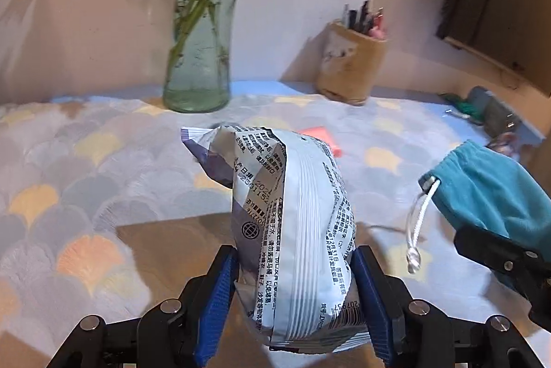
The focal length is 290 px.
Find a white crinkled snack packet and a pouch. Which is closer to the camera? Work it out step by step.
White crinkled snack packet: at (297, 226), depth ≈ 9.9 cm
Pouch: at (501, 198), depth ≈ 14.7 cm
Compare the depths: 9.9 < 14.7
Closer: white crinkled snack packet
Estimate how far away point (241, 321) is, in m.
0.169
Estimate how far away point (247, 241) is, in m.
0.112
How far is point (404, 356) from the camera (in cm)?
5.9
